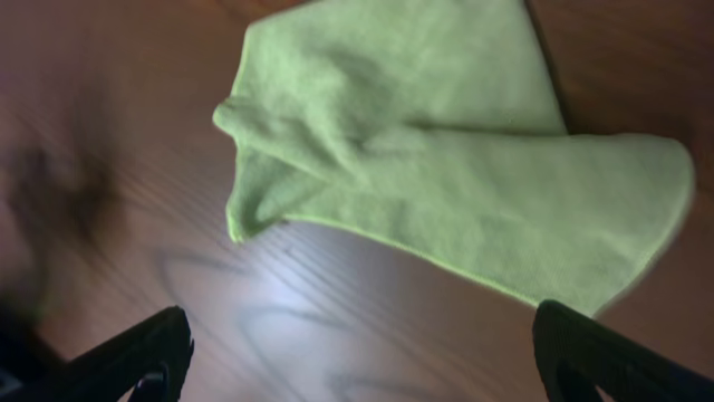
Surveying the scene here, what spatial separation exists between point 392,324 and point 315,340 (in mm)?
65

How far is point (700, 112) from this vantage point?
0.717 feet

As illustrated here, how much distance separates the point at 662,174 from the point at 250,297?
1.003ft

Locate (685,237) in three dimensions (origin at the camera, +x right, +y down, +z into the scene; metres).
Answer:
(0.206, 0.024, 0.223)

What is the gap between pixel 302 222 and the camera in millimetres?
287

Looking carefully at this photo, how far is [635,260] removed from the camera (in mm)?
230

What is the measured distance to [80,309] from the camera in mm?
351

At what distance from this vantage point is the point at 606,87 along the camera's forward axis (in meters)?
0.23

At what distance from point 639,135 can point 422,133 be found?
0.446ft

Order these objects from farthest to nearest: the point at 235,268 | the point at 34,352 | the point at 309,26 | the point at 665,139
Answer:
1. the point at 34,352
2. the point at 235,268
3. the point at 309,26
4. the point at 665,139

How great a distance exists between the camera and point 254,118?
0.946 feet

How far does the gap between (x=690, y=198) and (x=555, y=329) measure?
0.21 meters

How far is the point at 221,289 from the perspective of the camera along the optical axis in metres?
0.31

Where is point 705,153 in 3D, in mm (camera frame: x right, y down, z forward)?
(214, -28, 219)

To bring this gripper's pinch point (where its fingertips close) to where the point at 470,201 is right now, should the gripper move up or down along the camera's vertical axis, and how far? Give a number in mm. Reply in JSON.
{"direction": "up", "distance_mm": 33}

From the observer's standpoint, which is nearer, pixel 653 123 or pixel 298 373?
pixel 653 123

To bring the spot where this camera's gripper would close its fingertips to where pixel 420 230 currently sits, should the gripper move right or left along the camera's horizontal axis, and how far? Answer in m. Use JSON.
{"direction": "right", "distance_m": 0.048}

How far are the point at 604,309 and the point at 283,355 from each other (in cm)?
23.7

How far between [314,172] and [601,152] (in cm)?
19.7

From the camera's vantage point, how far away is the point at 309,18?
10.97 inches

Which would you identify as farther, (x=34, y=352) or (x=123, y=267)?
(x=34, y=352)

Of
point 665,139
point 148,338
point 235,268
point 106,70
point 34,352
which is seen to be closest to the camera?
point 148,338

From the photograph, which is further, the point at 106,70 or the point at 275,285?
the point at 106,70

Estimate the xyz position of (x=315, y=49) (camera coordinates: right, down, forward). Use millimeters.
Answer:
(-30, -115, 277)

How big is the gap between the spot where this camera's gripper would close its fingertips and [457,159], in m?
0.18

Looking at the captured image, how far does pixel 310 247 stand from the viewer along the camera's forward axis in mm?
286

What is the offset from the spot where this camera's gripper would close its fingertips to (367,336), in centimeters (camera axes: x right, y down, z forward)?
(1.1, 7.0, 18.2)
